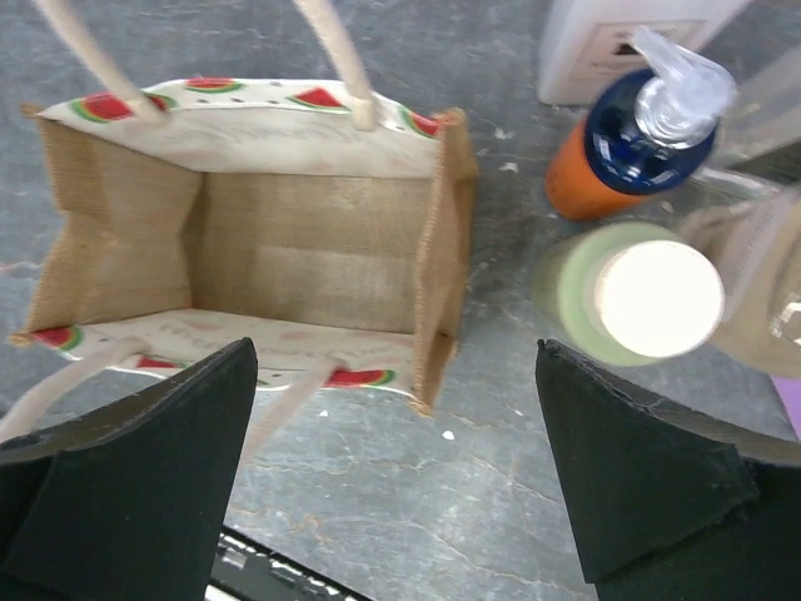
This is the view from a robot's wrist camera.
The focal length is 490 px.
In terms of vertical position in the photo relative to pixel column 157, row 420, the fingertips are further up.
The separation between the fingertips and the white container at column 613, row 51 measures 215 millimeters.
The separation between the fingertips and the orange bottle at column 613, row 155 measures 136 millimeters.
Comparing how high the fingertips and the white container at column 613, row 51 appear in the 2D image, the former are lower.
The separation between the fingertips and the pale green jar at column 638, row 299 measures 110 millimeters.
